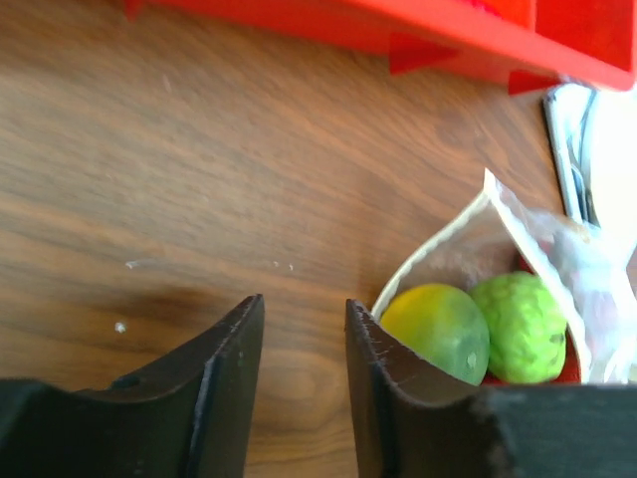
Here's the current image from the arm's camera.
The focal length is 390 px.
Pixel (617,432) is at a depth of 3 centimeters.
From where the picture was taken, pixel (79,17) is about 14 centimeters away.
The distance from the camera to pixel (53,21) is 14 centimeters.
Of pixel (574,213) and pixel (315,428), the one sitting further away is pixel (574,213).
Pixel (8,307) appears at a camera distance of 14 centimeters.
